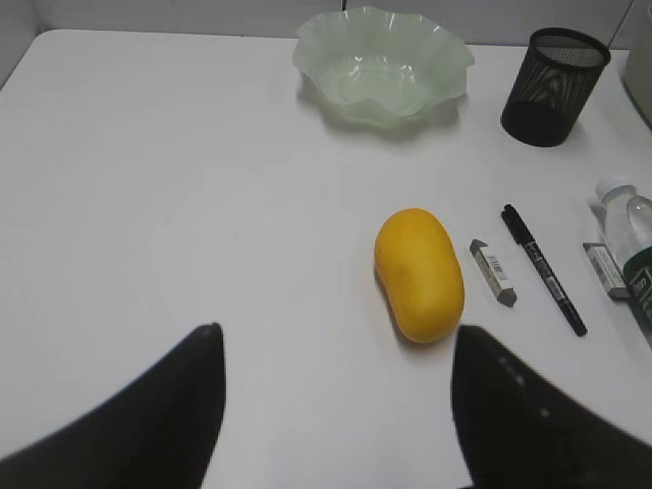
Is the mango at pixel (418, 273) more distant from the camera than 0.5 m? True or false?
False
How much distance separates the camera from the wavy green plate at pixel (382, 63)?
Roughly 0.645 m
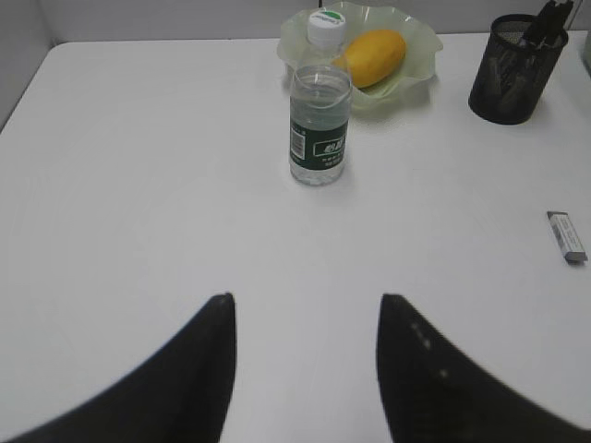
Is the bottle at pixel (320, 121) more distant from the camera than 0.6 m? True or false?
False
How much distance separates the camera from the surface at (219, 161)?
Roughly 0.507 m
